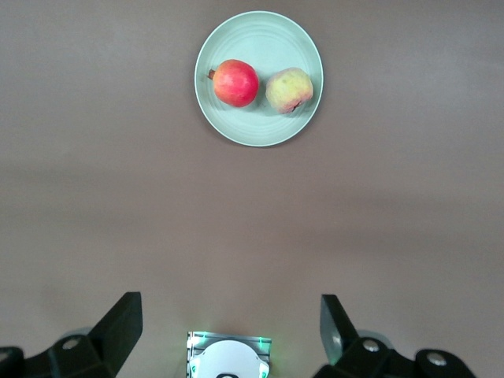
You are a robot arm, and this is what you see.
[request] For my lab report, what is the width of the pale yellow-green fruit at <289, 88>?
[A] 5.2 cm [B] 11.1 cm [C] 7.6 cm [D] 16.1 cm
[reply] C
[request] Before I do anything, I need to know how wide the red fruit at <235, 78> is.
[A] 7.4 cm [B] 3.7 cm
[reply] A
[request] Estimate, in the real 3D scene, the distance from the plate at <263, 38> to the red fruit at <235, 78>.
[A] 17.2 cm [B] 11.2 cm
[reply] B
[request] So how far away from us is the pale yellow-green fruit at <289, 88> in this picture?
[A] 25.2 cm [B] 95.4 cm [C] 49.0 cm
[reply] C
